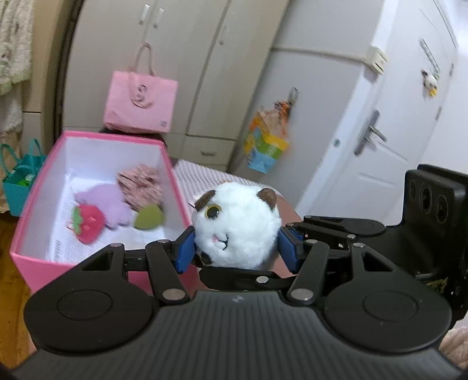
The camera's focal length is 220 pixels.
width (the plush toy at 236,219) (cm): 5.9
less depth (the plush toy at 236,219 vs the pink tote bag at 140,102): plush toy
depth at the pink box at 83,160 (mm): 348
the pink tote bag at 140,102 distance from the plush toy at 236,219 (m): 0.910
